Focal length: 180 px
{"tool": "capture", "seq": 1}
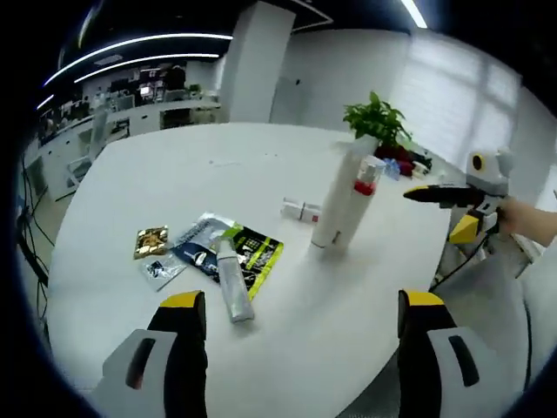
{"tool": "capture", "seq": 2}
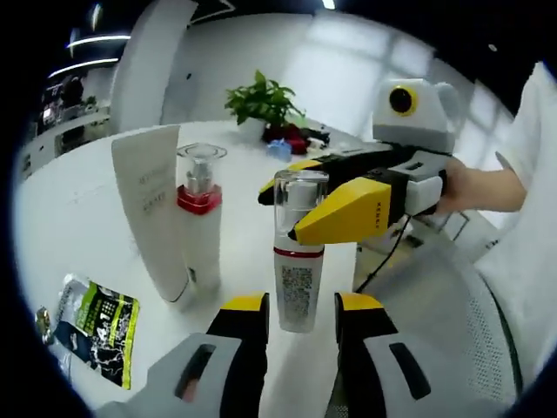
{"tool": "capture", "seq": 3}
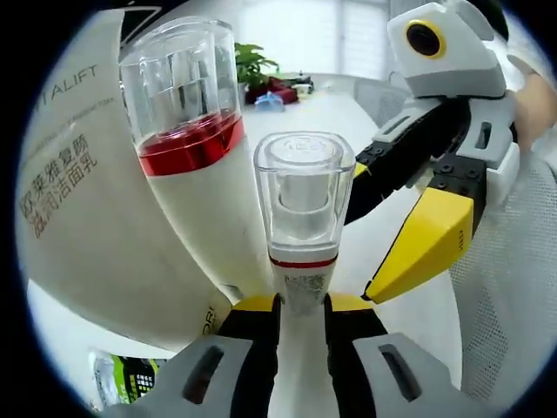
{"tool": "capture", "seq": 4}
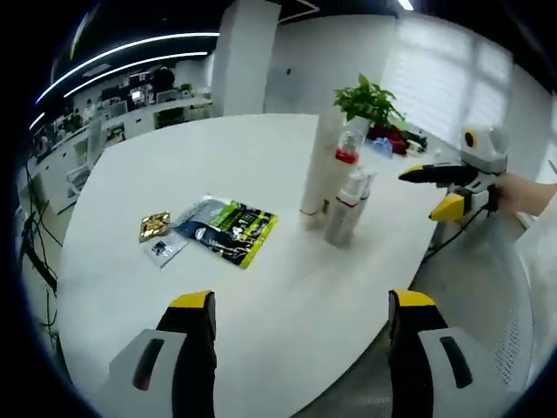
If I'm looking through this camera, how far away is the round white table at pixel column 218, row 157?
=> approx. 18.8 inches
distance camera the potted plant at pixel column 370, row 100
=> approx. 32.9 inches
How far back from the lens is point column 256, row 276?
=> approx. 8.9 inches
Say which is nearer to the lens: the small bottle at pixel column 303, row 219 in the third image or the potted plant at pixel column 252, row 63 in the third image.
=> the small bottle
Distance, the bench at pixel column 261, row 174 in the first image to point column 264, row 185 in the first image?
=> approx. 2.5 inches
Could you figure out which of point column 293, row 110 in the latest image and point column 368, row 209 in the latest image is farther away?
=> point column 293, row 110 in the latest image
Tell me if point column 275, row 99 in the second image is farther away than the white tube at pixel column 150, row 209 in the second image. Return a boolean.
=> true
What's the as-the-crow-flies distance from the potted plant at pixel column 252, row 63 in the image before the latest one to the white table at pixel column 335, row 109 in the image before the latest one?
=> approx. 16.9 inches
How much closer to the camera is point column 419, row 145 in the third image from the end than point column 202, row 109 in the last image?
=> 98.9 inches
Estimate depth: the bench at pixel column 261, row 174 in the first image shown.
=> approx. 19.0 inches
